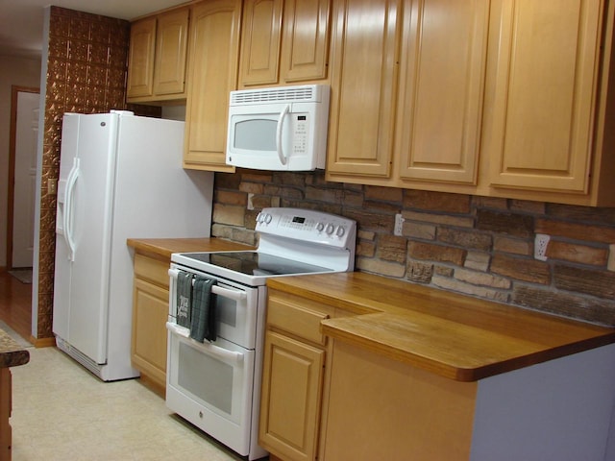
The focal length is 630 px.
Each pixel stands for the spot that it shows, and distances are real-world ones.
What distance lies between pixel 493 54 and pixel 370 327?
1.08 metres

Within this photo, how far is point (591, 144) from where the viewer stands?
2004mm

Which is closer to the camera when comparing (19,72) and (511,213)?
(511,213)

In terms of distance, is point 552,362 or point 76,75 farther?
point 76,75

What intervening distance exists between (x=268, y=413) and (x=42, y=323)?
2.34m

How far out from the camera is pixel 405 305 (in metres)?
2.42

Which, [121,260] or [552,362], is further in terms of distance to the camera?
[121,260]

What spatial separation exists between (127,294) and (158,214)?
525 millimetres

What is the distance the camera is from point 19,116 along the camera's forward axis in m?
6.84

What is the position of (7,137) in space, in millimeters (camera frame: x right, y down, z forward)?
(-3226, -996, 6805)

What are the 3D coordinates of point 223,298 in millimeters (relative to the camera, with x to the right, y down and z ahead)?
(-391, 315, 2947)

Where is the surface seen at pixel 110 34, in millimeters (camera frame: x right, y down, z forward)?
(-1383, -1377, 4438)

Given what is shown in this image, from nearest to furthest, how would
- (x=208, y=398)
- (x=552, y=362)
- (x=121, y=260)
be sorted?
(x=552, y=362), (x=208, y=398), (x=121, y=260)

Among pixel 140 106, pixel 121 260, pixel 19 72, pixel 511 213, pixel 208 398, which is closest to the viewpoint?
pixel 511 213

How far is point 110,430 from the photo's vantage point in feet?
10.4

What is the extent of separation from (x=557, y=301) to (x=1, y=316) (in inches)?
173

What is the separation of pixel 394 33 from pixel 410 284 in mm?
1114

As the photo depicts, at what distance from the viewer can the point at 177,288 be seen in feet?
10.5

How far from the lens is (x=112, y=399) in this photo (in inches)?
141

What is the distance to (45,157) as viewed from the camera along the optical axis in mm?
4312

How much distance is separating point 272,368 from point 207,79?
6.04 feet

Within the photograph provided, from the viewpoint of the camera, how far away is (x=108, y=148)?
3727 mm

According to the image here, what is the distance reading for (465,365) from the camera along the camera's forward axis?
1.67 metres
